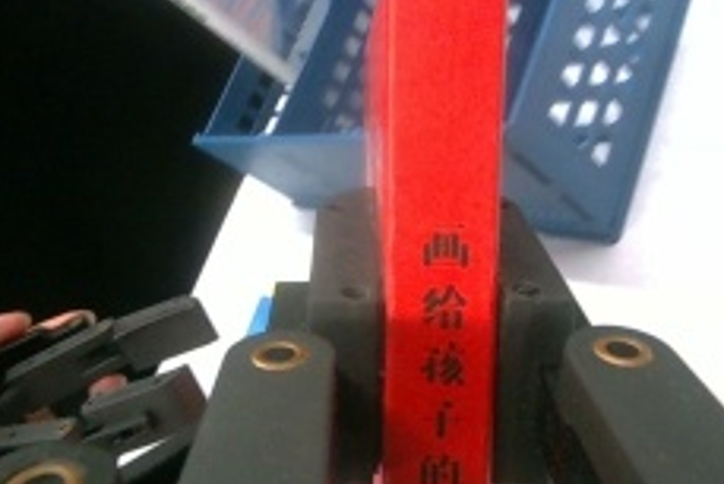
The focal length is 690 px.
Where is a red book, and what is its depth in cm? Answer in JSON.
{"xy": [437, 33], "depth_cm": 7.7}
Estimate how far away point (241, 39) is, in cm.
37.6
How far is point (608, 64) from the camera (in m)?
0.295
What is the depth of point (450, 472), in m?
0.085
